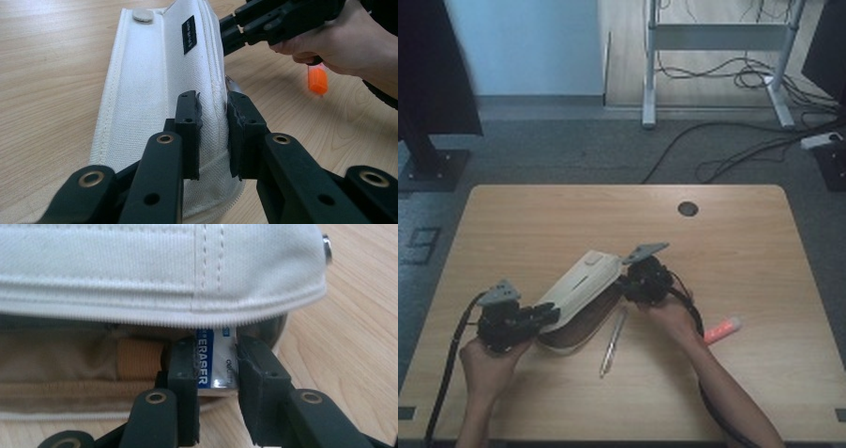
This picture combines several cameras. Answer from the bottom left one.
Relative to the camera, point (264,374) sits at a depth of 7.3cm.
The white eraser seen at (213,360) is at a depth of 9.2cm.
The z-distance from the camera to point (361,259) is 17.8cm.
Comparing point (37,342) with point (227,262), the object at greater depth is point (37,342).
The distance separating point (361,259) and the white eraser seen at (213,360) is roughly 15.1cm.
